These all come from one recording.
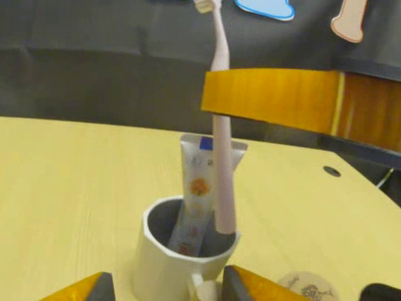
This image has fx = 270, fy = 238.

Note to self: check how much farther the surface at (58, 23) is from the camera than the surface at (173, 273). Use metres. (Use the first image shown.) 0.340 m
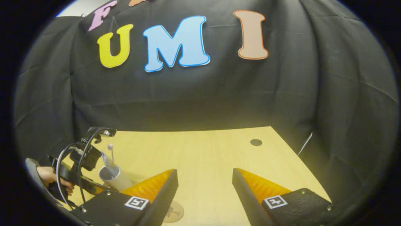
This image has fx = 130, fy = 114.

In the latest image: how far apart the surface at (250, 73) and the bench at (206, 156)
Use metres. 0.458 m
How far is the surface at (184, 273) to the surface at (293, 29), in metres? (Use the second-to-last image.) 0.726 m
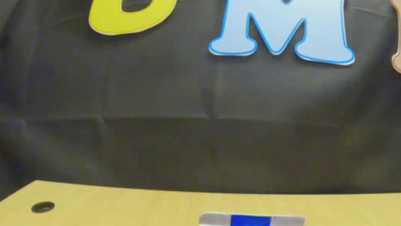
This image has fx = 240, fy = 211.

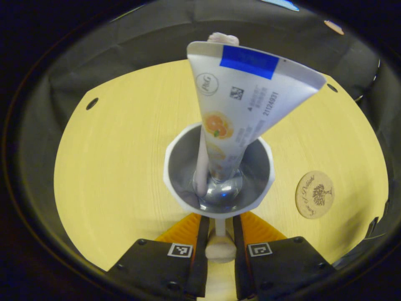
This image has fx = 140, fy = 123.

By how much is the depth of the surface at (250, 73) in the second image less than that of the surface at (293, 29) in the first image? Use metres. 0.089 m
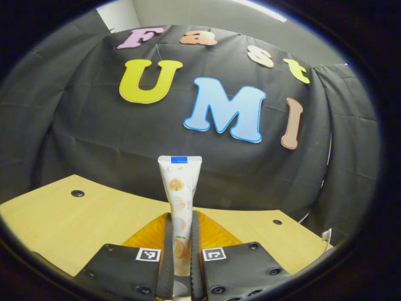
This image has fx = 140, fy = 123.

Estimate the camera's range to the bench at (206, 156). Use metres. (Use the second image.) 0.428 m
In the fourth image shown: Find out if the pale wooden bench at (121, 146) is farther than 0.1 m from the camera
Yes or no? Yes
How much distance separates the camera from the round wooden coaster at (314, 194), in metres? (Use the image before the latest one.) 0.150 m
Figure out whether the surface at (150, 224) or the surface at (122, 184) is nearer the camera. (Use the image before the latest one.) The surface at (150, 224)
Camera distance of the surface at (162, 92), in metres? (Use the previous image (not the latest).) 0.266 m
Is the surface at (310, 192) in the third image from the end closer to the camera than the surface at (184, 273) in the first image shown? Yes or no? No
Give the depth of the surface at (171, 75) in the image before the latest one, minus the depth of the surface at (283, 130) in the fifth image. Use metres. -0.299 m
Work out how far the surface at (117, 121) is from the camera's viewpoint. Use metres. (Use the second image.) 0.740 m
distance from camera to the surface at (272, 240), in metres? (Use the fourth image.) 0.065 m
